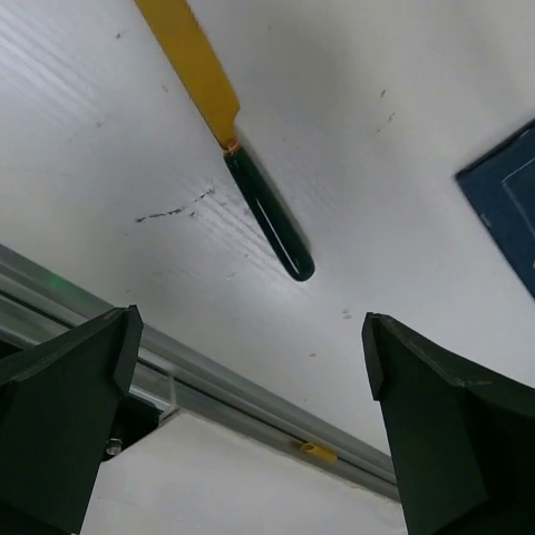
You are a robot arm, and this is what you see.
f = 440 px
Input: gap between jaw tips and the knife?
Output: 0.110 m.
